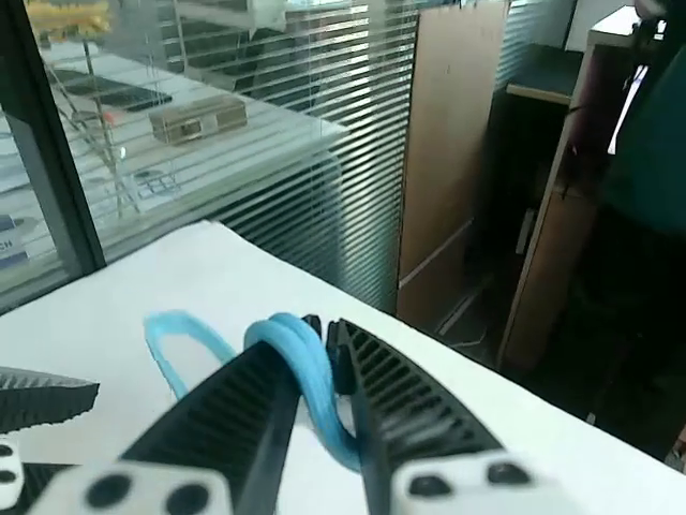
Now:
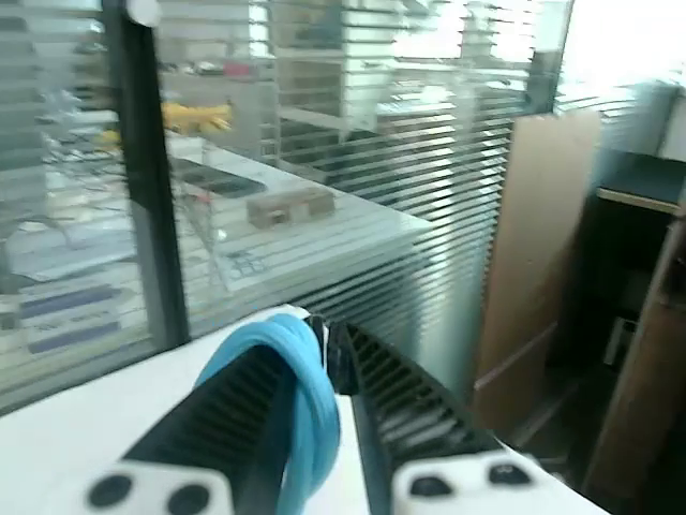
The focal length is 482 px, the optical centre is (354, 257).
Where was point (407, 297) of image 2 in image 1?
[327, 205]
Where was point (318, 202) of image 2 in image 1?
[228, 111]
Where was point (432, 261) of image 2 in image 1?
[349, 166]
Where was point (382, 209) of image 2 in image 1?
[295, 115]
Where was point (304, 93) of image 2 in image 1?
out of view
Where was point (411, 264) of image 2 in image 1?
[328, 171]
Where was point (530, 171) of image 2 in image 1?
[440, 68]
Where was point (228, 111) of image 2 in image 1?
[108, 8]
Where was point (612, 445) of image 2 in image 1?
[519, 321]
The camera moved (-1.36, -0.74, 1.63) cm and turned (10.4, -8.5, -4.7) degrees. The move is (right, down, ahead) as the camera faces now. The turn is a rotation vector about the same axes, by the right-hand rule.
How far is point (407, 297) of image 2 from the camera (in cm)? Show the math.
Match in image 1: (327, 205)
Lens distortion: small
Corrected for the turn = (327, 205) rotated by (-10.4, 8.5, 4.7) degrees = (400, 294)
Parallax in x = 400 - 407 = -7 px, too small to triangulate
Estimated depth ≈ 108.8 cm
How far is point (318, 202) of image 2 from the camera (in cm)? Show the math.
Match in image 1: (228, 111)
Lens distortion: small
Corrected for the turn = (228, 111) rotated by (-10.4, 8.5, 4.7) degrees = (313, 199)
Parallax in x = 313 - 318 = -5 px, too small to triangulate
Estimated depth ≈ 84.4 cm
